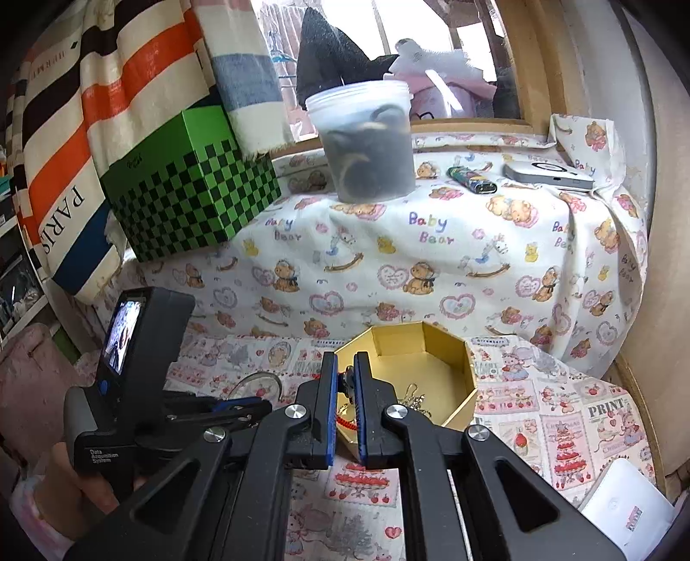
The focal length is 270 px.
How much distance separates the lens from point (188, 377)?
27.6 cm

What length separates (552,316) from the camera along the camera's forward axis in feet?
0.720

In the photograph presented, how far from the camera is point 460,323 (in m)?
0.254

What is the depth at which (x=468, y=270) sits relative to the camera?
0.700 feet

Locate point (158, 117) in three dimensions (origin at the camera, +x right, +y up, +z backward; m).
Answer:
(-0.271, 0.251, -0.248)

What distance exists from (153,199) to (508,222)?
33.4cm

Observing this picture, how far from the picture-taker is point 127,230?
0.242 m

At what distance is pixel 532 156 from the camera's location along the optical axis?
0.228m

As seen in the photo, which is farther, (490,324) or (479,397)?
(490,324)

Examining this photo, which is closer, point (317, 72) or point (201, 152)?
point (201, 152)

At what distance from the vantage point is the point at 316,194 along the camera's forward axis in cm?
27.7

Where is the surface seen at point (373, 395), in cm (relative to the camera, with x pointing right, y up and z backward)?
(1.0, -3.8, -9.0)

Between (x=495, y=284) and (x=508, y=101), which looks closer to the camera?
(x=495, y=284)

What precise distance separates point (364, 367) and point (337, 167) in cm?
17.8

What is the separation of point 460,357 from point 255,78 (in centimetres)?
32.9

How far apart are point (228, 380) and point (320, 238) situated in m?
0.190

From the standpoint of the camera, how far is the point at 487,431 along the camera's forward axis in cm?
6.3

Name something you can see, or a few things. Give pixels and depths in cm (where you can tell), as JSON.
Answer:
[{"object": "lidded plastic tub", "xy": [367, 143], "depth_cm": 19.0}, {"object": "silver bangle", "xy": [255, 384]}, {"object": "open gold octagonal box", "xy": [431, 367], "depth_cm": 23.0}, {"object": "window", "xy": [431, 56]}, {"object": "red cord", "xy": [347, 423]}, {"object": "green checkered box", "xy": [190, 190], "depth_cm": 19.9}]
